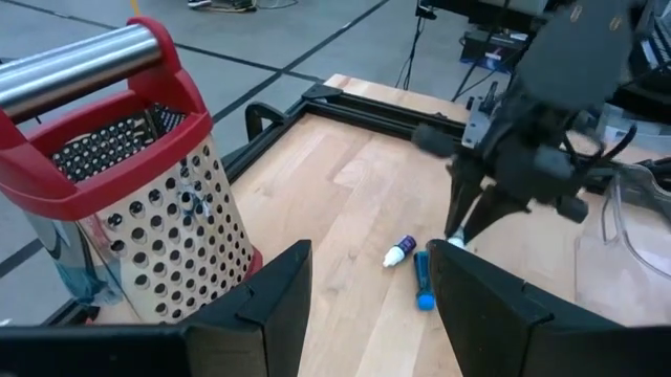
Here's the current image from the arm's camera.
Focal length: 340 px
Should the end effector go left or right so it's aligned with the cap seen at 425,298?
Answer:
right
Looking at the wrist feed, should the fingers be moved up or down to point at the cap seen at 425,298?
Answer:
down
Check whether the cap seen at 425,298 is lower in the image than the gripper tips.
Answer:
yes
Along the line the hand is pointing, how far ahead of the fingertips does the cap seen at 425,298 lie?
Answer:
approx. 19.2 cm
